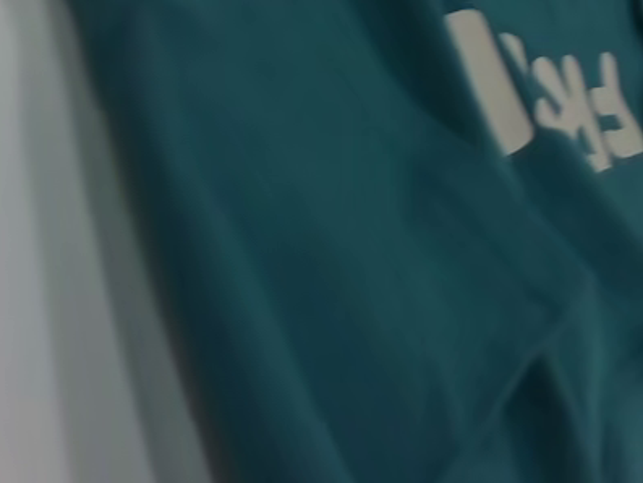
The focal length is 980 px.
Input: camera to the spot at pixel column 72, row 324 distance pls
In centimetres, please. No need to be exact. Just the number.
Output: 19
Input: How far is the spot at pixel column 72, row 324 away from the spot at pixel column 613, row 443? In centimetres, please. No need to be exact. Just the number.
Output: 16
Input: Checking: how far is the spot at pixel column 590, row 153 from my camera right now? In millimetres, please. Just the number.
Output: 367
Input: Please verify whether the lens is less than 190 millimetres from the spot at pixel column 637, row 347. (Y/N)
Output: N
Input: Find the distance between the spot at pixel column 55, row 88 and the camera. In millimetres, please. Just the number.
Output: 207
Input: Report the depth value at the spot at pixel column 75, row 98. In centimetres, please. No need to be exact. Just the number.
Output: 21
